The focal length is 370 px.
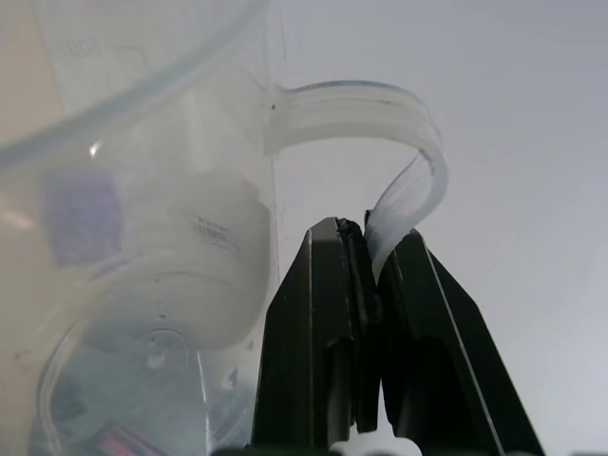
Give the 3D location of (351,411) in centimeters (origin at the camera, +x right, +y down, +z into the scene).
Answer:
(0.8, 3.2, 6.4)

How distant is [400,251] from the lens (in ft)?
0.226

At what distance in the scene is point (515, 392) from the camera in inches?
2.36

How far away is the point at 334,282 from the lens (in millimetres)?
64

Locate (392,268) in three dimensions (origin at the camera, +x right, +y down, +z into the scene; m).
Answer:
(0.016, 0.007, 0.066)

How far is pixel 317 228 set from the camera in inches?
3.03

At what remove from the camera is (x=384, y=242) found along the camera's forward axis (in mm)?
71

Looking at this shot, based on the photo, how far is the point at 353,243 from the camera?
7.3 centimetres

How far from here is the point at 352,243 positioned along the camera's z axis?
73mm

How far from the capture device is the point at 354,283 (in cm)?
6.7

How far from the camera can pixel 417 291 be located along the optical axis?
63mm
